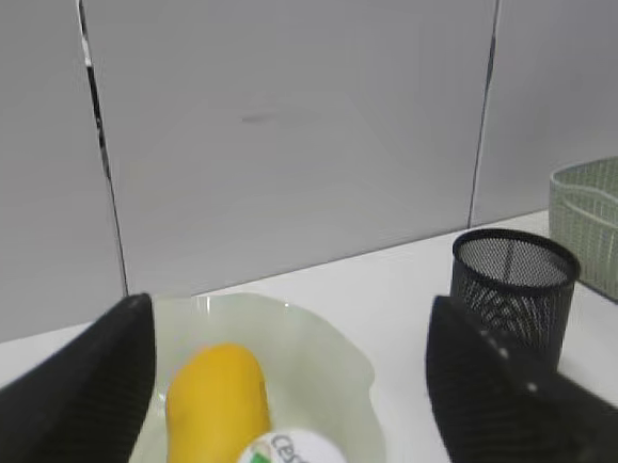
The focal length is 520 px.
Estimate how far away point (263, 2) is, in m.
0.429
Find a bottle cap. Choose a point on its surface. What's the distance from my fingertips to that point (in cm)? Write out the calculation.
Where the fingertips would meet: at (286, 330), depth ≈ 12.0 cm
Bottle cap: at (292, 452), depth ≈ 13.9 cm
Ahead = object depth - fingertip depth = 13.9 - 12.0 = 1.9 cm
Right of the fingertips ≈ 0.2 cm
Down from the fingertips ≈ 3.7 cm
Straight-line distance = sqrt(ahead^2 + right^2 + down^2) = sqrt(1.9^2 + 0.2^2 + 3.7^2) = 4.2 cm
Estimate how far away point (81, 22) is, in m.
0.384
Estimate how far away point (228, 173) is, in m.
0.475
